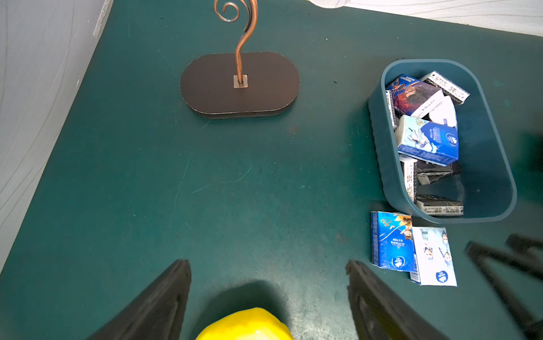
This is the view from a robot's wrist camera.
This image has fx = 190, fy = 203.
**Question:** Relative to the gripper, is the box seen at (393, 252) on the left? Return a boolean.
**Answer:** false

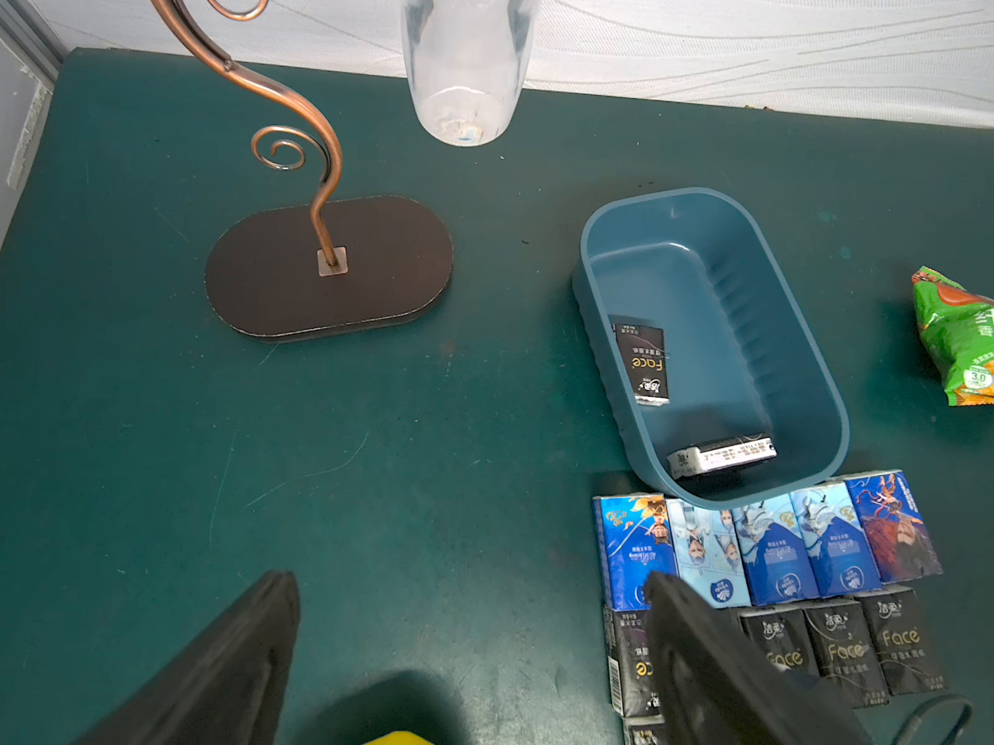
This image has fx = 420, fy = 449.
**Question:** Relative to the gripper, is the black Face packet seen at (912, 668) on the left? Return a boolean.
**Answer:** false

